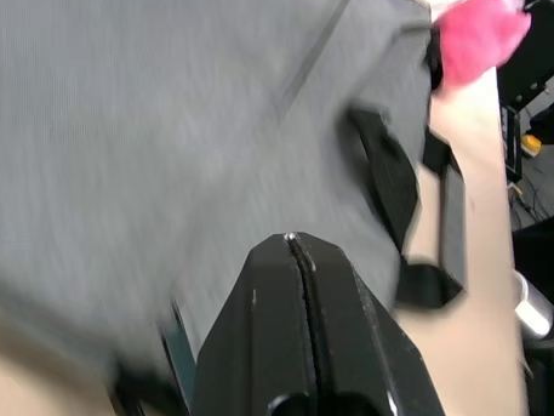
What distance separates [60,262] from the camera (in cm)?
13.7

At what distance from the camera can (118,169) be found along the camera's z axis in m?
0.162

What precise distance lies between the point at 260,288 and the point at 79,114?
12.5 centimetres

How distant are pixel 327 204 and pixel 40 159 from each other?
0.360 ft

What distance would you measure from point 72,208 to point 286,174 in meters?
0.084

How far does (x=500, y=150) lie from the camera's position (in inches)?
14.13

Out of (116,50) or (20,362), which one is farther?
(116,50)

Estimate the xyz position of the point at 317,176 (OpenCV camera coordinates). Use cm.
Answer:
(1.6, -1.3, 20.2)

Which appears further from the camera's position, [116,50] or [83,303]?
[116,50]

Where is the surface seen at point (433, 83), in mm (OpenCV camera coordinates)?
(115, -92, 360)

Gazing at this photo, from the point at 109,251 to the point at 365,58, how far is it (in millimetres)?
200

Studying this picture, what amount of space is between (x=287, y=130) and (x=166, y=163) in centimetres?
6.0

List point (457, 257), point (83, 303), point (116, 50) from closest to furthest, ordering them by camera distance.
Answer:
point (83, 303) → point (116, 50) → point (457, 257)

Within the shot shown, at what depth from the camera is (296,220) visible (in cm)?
18.3

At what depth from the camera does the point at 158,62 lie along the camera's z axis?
198 mm

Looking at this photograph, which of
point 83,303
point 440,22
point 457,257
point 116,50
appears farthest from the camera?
point 440,22

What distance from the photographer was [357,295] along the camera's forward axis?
72 mm

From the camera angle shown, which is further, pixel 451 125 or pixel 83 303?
pixel 451 125

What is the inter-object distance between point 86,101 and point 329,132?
107 mm

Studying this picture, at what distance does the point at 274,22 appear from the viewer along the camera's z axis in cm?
24.9

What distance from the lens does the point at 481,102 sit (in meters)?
0.389

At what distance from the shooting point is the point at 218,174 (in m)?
0.175

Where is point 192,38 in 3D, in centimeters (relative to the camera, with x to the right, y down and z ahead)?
(-3.8, -7.5, 20.7)
